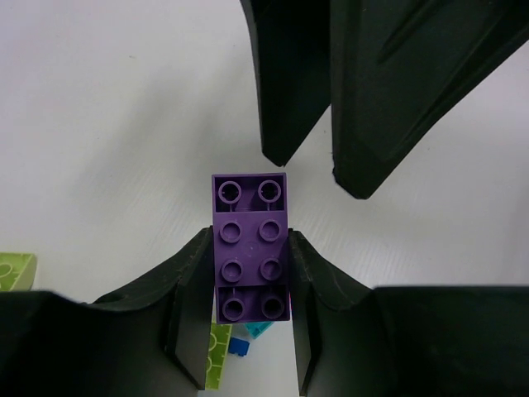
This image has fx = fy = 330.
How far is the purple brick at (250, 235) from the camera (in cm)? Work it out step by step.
Actual size ≈ 6.2 cm
Endpoints: (249, 174), (252, 321)
Apparent size = sqrt((252 - 249)^2 + (321 - 174)^2) = 147 px
Depth = focal length * actual size / apparent size = 330 * 6.2 / 147 = 13.9 cm
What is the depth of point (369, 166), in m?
0.09
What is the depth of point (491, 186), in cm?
35.2
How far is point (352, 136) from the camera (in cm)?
8.5
